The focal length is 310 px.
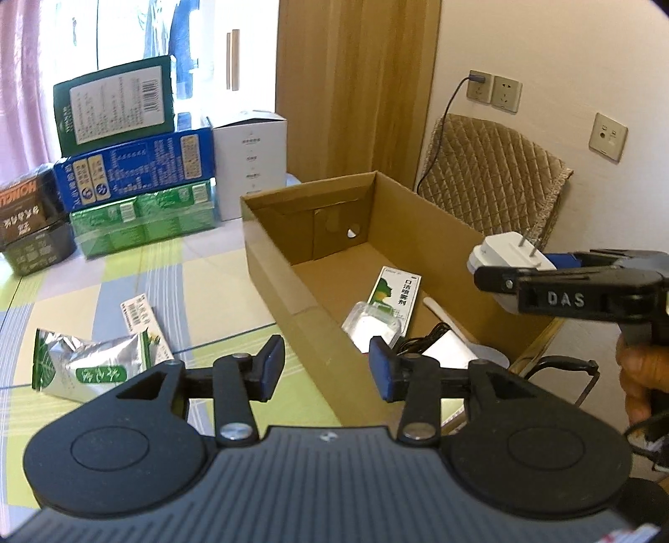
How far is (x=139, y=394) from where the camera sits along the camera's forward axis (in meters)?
0.07

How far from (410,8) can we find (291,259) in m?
0.78

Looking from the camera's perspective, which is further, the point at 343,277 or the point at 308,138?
the point at 308,138

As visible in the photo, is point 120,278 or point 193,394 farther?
point 120,278

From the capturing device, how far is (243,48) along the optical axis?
750mm

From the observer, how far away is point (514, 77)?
1.898 feet

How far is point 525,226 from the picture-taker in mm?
623

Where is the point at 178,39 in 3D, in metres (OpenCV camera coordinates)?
(-0.991, -1.494, 1.470)

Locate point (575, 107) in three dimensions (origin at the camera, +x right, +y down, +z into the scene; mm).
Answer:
(555, -360, 467)

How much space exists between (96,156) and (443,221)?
0.52 metres

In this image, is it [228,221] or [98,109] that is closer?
[98,109]

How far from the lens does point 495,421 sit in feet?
0.19

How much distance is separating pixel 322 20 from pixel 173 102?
1.409 ft

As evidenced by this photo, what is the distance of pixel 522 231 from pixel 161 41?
215.4 centimetres

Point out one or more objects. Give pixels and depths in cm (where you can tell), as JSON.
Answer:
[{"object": "white box", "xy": [251, 163], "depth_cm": 52.2}, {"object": "quilted cover", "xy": [494, 184], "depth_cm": 68.7}, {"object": "foil tea packet", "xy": [92, 368], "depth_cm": 24.8}, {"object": "clear packet", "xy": [372, 328]}, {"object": "green-white medicine carton", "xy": [395, 295], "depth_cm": 38.6}, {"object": "black cable", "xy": [422, 345]}]

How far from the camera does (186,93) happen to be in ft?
5.20

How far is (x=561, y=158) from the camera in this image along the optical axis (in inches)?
21.65

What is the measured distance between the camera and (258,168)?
1.753ft
